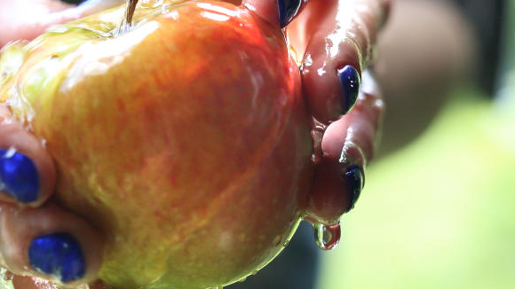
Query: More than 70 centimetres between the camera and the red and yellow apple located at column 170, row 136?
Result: no
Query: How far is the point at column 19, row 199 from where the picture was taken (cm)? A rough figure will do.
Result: 31
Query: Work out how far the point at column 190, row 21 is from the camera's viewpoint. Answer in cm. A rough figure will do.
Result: 33
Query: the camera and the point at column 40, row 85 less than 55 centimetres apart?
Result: yes
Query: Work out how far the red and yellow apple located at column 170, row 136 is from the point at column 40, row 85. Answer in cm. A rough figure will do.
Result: 4
